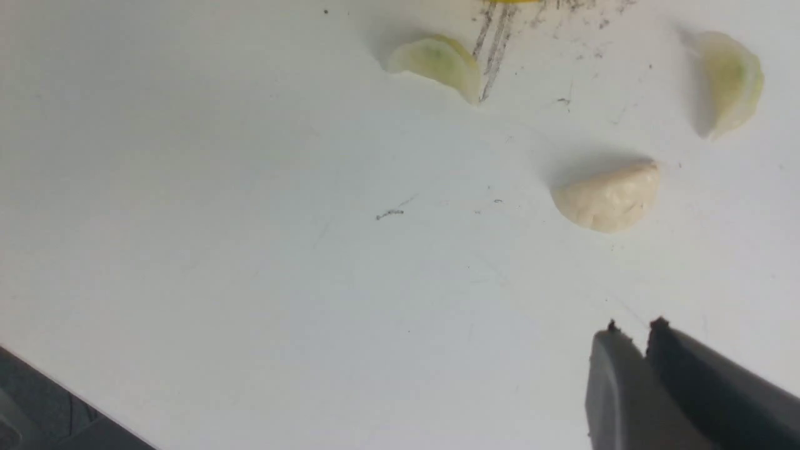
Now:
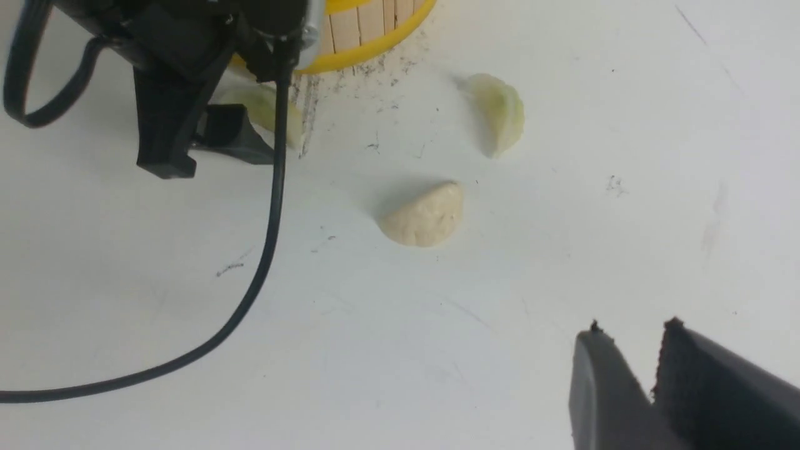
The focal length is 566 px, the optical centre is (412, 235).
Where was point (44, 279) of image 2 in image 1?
[215, 189]
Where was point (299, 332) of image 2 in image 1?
[448, 296]
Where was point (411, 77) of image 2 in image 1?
[626, 19]
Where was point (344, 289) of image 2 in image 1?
[501, 261]
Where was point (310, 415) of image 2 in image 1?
[446, 383]
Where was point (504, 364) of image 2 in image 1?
hidden
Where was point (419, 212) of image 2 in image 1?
[606, 196]
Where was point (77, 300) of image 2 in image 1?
[242, 216]
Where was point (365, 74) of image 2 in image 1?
[571, 8]
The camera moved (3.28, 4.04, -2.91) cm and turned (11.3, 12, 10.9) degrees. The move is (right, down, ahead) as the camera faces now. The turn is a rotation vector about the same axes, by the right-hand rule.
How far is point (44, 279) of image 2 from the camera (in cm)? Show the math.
Match in image 1: (215, 189)
Lens distortion: small
Without the rotation = (215, 189) rotated by (-11.3, -12, -10.9) degrees = (72, 357)
Disparity in y = 357 - 279 = 78 px
Pixels from centre = 357 - 235 = 122 px
Depth = (focal length × move down - pixels from centre × move ahead) / disparity = (566 × 4.04 - 122 × (-2.91)) / 78 = (2286.64 - (-355.02)) / 78 = 2641.66 / 78 = 33.9 cm
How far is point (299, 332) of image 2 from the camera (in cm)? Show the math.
Match in image 1: (448, 296)
Lens distortion: small
Without the rotation = (448, 296) rotated by (-11.3, -12, -10.9) degrees = (351, 417)
Disparity in y = 417 - 332 = 85 px
Pixels from centre = 417 - 235 = 182 px
Depth = (focal length × move down - pixels from centre × move ahead) / disparity = (566 × 4.04 - 182 × (-2.91)) / 85 = (2286.64 - (-529.62)) / 85 = 2816.26 / 85 = 33.1 cm
